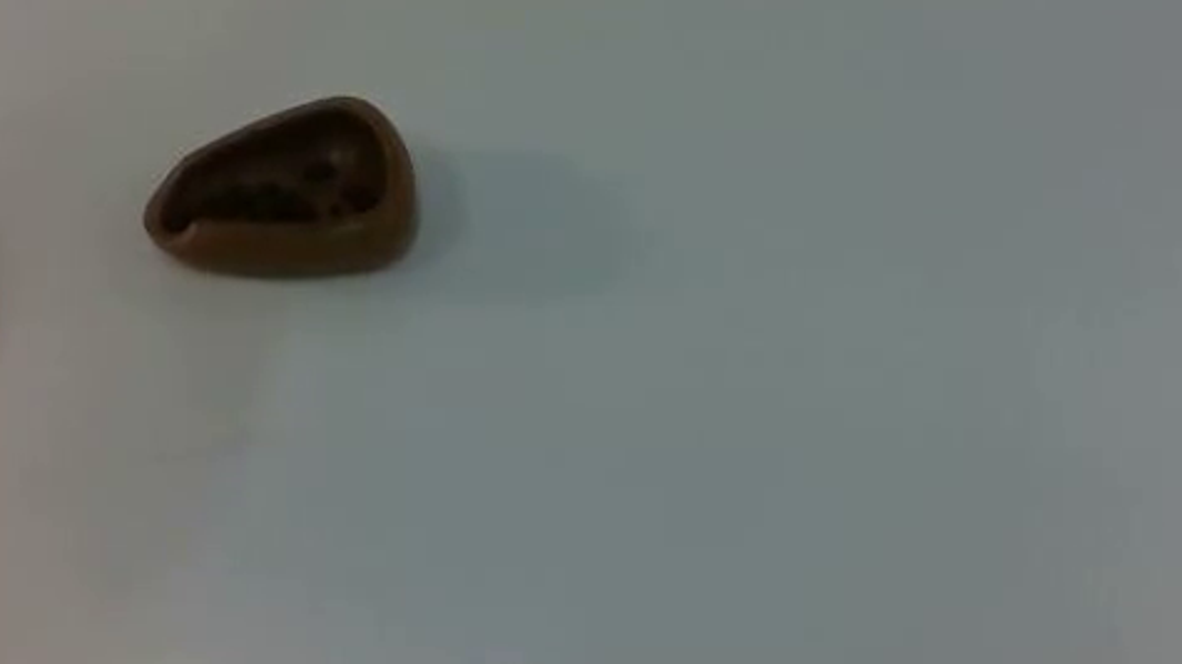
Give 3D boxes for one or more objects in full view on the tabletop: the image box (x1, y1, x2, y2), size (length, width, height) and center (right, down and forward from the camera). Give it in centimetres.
1. brown wooden bowl: [144, 97, 418, 276]; [9.2, 5.3, 3.6]; [-10.7, -4.5, 53.7] cm

